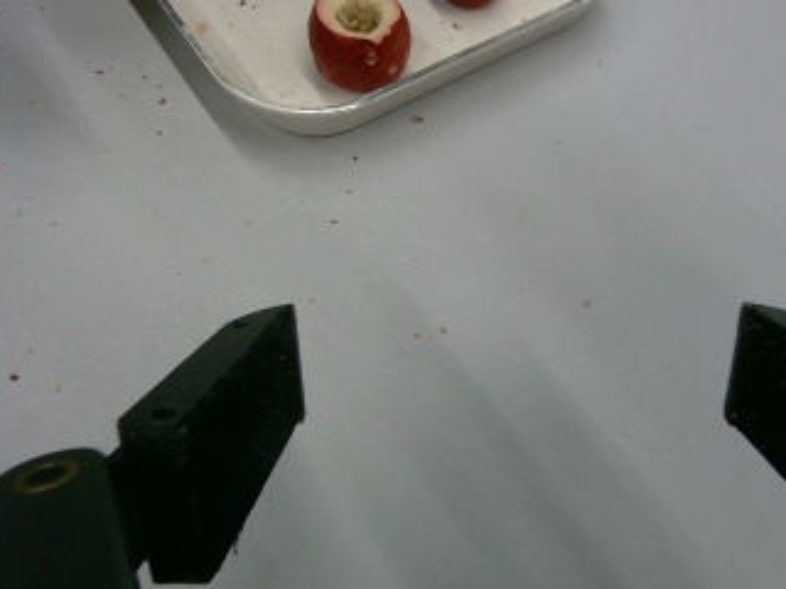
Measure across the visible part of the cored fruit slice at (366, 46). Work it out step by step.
True size: about 2.9 cm
Endpoints: (310, 46), (408, 46)
Apparent size = 408 - 310 = 98 px
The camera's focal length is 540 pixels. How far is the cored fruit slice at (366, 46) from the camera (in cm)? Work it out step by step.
Distance = focal length * true size / apparent size = 540 * 2.9 / 98 = 16.0 cm
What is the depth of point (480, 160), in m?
0.170
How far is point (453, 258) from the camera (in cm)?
15.5
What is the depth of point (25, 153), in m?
0.149
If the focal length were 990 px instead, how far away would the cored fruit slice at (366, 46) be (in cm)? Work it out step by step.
Distance = focal length * true size / apparent size = 990 * 2.9 / 98 = 29.3 cm
